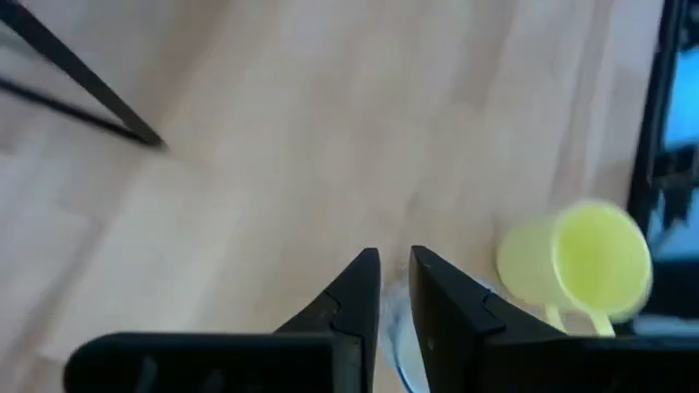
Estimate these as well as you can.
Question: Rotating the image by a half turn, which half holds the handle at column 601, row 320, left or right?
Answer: left

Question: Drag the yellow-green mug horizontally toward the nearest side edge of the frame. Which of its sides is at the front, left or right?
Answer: right

